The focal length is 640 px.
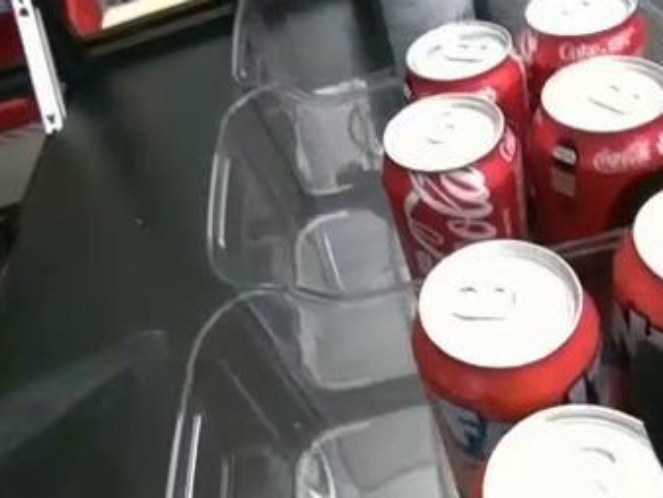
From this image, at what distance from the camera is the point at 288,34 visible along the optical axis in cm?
55.5

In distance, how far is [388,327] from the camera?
0.380 meters

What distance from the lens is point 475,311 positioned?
215 mm

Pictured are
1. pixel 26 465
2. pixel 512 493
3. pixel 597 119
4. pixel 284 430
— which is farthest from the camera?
pixel 284 430

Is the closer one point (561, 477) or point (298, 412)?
point (561, 477)

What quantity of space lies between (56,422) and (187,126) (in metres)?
0.560

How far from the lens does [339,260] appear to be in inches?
16.88

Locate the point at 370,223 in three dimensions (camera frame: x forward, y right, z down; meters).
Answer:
(0.444, 0.028, -0.018)

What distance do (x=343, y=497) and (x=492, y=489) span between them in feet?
0.516

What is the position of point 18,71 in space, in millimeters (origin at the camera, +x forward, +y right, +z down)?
(767, -377, -214)

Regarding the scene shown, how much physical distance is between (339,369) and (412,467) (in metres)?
0.074

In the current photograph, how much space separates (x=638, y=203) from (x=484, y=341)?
4.71 inches

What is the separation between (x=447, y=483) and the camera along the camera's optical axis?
1.009ft

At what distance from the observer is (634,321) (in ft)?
0.718

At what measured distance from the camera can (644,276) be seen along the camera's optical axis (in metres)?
0.211

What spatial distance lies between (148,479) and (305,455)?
0.297ft

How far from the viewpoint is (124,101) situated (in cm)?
67.8

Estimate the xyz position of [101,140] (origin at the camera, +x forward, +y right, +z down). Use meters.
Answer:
(0.634, -0.228, -0.108)

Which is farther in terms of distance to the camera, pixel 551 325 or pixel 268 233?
pixel 268 233

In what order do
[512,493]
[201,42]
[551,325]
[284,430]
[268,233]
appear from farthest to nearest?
[201,42], [268,233], [284,430], [551,325], [512,493]

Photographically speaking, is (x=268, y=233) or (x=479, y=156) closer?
(x=479, y=156)

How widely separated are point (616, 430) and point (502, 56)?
0.201 metres

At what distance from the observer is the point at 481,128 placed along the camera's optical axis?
0.280 m
